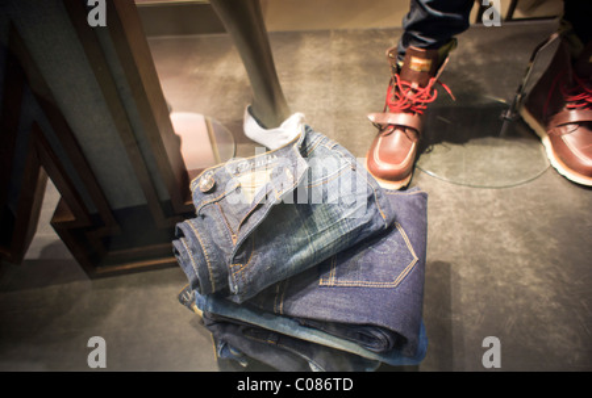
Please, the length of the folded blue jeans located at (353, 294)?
32.9 cm
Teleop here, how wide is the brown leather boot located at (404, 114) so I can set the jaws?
10.8 cm
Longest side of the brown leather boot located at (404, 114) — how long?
29.3 cm
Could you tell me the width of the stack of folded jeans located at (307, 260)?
35.3 cm
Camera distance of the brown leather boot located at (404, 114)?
100.2 cm
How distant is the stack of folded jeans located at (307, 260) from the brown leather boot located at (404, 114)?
47.2 cm
